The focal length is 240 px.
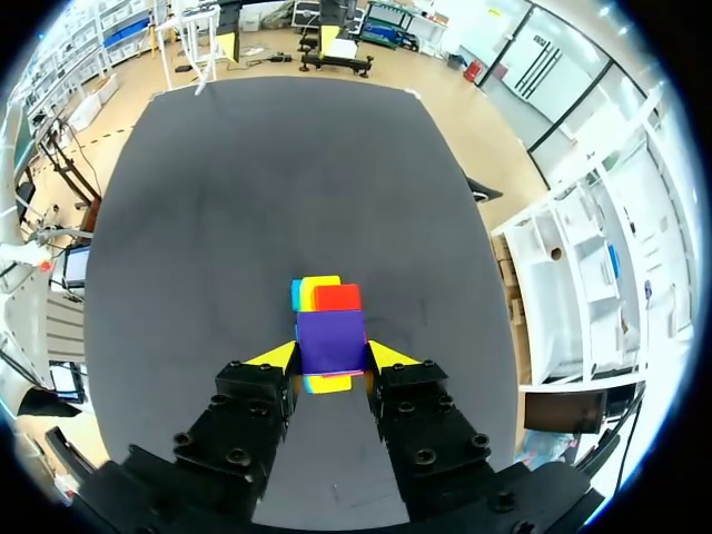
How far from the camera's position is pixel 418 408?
6.5cm

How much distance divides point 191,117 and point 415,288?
0.50 metres

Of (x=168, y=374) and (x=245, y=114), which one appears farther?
(x=245, y=114)

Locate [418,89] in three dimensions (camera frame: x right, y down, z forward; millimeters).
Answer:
(853, -1863, 1984)

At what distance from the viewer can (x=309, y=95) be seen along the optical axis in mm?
400

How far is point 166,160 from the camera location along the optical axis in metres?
0.28

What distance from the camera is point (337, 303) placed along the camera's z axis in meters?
0.15

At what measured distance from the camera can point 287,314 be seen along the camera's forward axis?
0.25m

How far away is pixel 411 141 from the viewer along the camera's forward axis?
1.339ft

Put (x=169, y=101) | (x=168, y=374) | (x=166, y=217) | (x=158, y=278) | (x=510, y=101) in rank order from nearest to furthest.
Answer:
(x=168, y=374), (x=158, y=278), (x=166, y=217), (x=169, y=101), (x=510, y=101)

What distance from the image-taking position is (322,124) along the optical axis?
1.220 feet

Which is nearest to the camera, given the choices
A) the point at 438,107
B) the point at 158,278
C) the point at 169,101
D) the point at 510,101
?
the point at 158,278

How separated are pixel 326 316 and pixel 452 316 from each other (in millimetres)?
242

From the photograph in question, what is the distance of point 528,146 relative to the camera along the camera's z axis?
2222 mm

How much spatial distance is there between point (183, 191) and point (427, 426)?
366 mm

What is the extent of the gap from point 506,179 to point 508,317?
2136mm

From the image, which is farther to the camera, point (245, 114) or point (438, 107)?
point (438, 107)

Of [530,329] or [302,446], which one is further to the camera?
[530,329]

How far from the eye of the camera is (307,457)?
19.7cm

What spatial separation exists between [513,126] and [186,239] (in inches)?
157.02

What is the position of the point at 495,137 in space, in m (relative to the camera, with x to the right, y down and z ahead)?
(1.807, -1.427, 2.039)

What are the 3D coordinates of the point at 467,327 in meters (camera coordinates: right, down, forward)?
(0.184, 0.099, 0.296)

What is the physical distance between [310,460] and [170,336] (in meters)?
0.22
